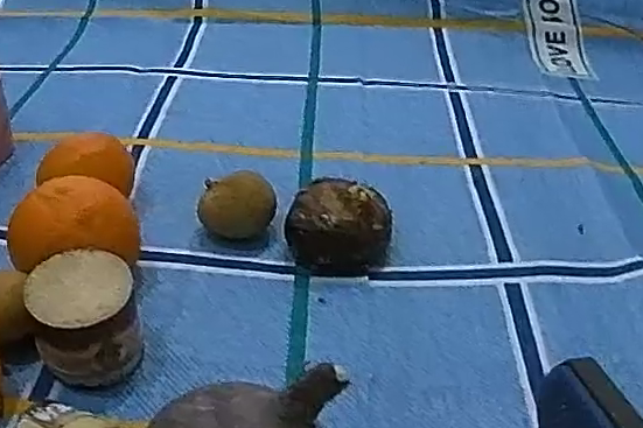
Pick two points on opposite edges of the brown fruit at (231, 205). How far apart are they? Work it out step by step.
Actual span ~ 2.9 cm
Opposite edges: (197, 205), (275, 205)
Apparent span = 275 - 197 = 78 px
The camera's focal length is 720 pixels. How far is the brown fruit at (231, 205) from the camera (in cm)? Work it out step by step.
Distance from the camera = focal length * actual span / apparent span = 720 * 2.9 / 78 = 26.8 cm
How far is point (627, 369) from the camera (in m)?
0.20
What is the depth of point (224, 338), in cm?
22.9
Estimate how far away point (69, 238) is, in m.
0.23
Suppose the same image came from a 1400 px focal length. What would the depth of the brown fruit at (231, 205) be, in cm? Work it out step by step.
Distance from the camera = focal length * actual span / apparent span = 1400 * 2.9 / 78 = 52.1 cm
